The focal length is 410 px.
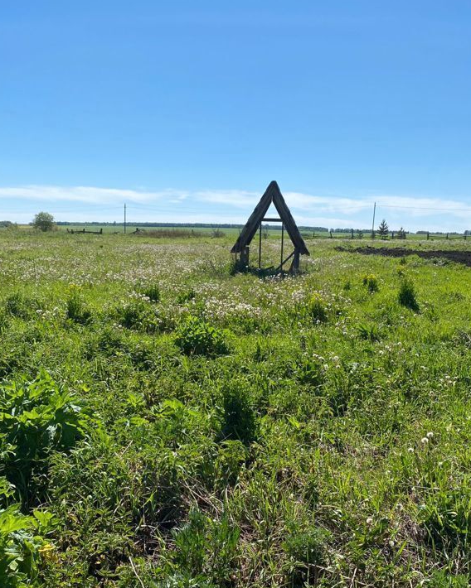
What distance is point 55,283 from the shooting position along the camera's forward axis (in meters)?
12.3

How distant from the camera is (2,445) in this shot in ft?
12.0

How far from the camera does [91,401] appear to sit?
16.0 ft

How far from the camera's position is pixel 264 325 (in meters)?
8.55

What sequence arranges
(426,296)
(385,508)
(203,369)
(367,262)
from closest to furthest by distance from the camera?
1. (385,508)
2. (203,369)
3. (426,296)
4. (367,262)

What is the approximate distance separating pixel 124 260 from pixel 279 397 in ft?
54.5

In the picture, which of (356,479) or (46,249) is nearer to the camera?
(356,479)

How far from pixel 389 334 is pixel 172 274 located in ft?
29.7

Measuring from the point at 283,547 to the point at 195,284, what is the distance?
33.0 feet

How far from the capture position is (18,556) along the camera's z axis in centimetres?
248

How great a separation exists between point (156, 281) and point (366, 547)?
10.9 meters

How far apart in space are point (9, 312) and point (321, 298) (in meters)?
6.98

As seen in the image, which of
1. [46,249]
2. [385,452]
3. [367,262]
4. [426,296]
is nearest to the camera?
[385,452]

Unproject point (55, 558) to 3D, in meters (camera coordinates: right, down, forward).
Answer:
(-1.28, 1.88, 2.96)

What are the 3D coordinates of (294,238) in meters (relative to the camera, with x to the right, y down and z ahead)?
(2.48, -2.29, 16.80)

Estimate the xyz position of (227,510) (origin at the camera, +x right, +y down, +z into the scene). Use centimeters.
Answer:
(-6, 179, 340)

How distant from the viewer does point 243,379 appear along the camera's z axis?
216 inches

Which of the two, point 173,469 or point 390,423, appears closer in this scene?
point 173,469

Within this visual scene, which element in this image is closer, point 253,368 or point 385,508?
point 385,508

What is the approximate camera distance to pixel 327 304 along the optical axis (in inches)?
381

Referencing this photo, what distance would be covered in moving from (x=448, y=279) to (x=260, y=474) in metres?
13.3

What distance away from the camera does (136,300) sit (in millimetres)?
9933

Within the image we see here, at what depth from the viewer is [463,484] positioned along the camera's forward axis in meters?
3.49
